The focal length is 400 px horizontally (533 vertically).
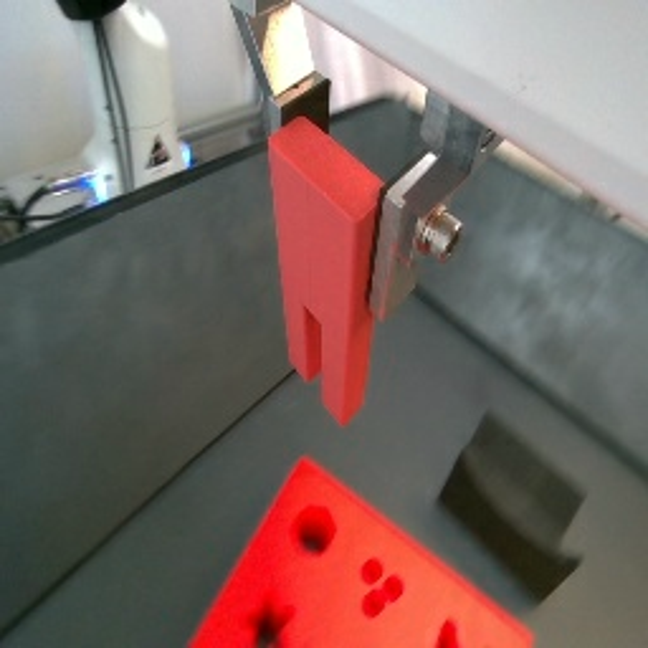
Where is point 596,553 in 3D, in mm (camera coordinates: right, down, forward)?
(306, 186, 429)

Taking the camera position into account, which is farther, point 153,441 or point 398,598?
point 153,441

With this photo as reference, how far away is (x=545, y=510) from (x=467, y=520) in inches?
3.91

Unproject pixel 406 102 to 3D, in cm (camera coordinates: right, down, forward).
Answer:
(15.8, -29.6, 69.4)

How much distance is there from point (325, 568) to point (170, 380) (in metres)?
0.212

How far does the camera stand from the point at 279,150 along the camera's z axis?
0.402 feet

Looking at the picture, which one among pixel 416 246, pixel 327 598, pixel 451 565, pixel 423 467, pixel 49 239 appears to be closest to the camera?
pixel 416 246

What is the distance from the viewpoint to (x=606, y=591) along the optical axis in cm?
40.7

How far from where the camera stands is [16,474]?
0.334 m

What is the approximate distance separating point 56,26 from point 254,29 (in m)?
0.819

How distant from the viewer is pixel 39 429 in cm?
34.5

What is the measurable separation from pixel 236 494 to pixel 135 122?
0.393m

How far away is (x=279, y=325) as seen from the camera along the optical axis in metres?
0.506

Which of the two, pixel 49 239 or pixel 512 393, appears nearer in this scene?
pixel 49 239

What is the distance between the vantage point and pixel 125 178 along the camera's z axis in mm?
562

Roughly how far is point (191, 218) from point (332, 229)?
0.362 metres

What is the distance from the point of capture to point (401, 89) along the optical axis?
0.801m

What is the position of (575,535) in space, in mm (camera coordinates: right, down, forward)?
(291, 176, 439)

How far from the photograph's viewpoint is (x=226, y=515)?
0.404 meters

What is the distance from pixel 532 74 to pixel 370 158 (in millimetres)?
590

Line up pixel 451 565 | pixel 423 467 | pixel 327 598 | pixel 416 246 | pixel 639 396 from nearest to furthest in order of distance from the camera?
pixel 416 246 < pixel 327 598 < pixel 451 565 < pixel 423 467 < pixel 639 396

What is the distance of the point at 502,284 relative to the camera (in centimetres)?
59.3

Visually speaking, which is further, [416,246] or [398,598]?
[398,598]
